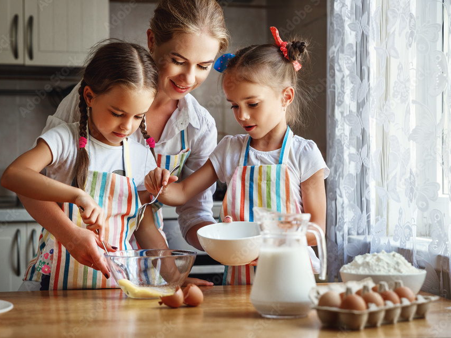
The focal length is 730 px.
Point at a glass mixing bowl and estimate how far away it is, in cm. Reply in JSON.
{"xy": [150, 271], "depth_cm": 177.9}
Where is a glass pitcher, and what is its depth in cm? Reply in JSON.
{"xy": [285, 264], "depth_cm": 157.0}
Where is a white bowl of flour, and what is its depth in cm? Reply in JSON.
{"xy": [384, 270], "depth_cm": 166.7}
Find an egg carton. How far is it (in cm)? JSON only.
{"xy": [369, 313], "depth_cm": 149.3}
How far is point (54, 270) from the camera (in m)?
2.106
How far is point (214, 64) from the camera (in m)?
2.358
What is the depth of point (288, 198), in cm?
215.3
